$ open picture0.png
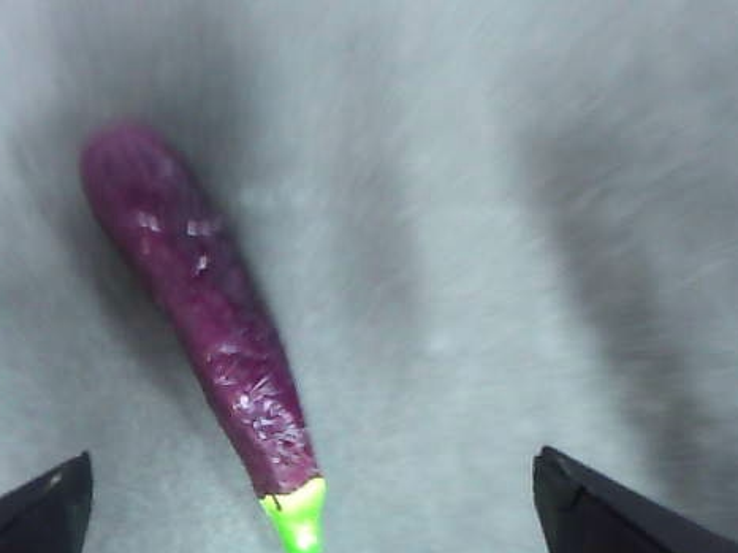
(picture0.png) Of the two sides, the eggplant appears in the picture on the left.
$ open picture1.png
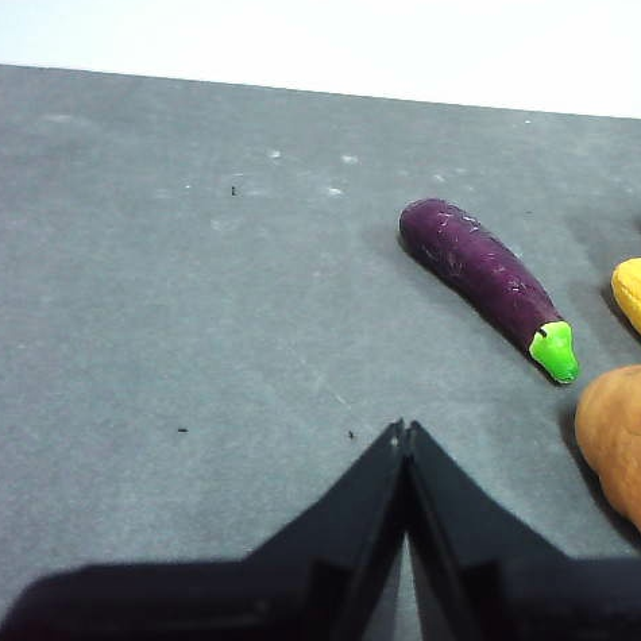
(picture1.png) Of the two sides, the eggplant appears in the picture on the right.
